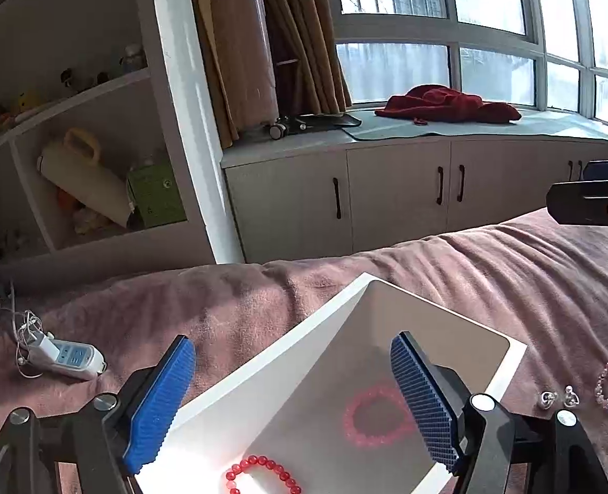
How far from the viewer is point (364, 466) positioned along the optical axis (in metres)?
0.246

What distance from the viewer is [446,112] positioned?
1.066 meters

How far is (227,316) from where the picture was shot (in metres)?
0.434

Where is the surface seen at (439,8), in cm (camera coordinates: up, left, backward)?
(119.7, -69.1, -117.5)

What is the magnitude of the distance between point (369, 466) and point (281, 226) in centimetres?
80.5

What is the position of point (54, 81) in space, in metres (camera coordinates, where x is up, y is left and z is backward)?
(0.381, 0.556, -0.490)

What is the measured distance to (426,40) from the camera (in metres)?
1.252

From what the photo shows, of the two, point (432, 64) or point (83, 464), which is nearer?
point (83, 464)

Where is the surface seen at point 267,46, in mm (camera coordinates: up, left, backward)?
(658, 113, -902)

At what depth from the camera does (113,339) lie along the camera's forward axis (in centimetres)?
41.7

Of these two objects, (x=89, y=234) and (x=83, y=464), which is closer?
(x=83, y=464)

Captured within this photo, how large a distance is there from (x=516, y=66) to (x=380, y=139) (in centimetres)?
136.2

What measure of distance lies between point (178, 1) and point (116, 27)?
152mm

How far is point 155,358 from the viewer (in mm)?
378

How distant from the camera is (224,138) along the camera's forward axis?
3.004 feet

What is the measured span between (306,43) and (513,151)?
2.801ft

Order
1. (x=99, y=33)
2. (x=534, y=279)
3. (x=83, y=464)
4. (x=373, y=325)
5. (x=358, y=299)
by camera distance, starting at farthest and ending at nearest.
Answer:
(x=99, y=33)
(x=534, y=279)
(x=373, y=325)
(x=358, y=299)
(x=83, y=464)

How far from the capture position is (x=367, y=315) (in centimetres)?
34.1

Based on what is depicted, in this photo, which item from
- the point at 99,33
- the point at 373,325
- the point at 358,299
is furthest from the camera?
the point at 99,33

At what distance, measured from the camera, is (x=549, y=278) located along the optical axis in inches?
15.02

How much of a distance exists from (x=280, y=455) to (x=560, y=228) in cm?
61.4

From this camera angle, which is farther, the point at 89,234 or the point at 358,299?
the point at 89,234

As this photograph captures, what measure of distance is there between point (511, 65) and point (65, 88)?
2.065 metres
